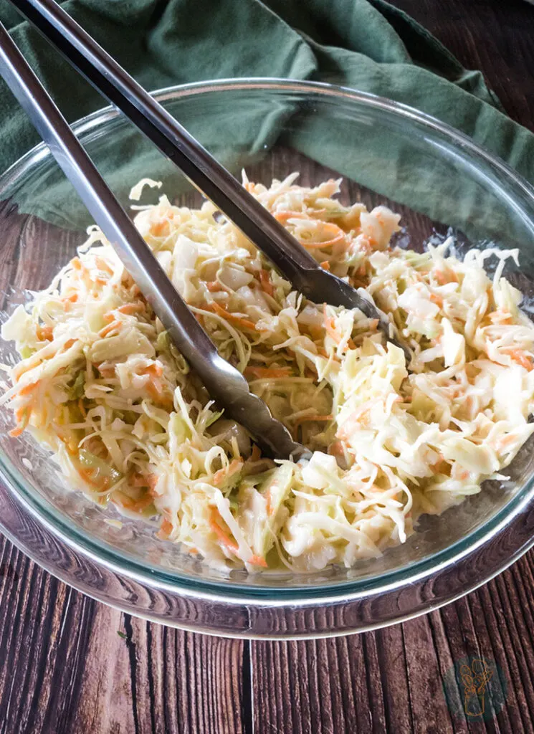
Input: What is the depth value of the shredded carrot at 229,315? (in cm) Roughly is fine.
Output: 49
